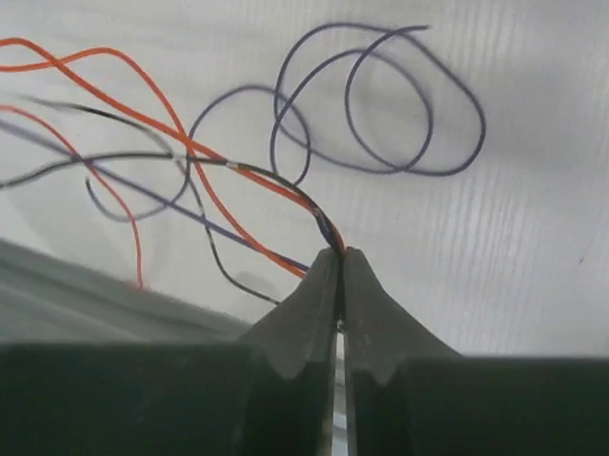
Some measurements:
Checking point 480,109 against point 188,374, the one with less depth is point 188,374.
Between point 576,8 and point 25,173, the greater distance from the camera belongs to point 25,173.
Point 590,311 has a depth from the camera of 9.1 in.
Relative to the camera, point 294,350 sits at a depth of 3.1 in.
Along the camera's viewing axis, point 448,301 is 10.2 in out.
Straight-line distance, point 480,109 to point 448,301: 3.8 in.
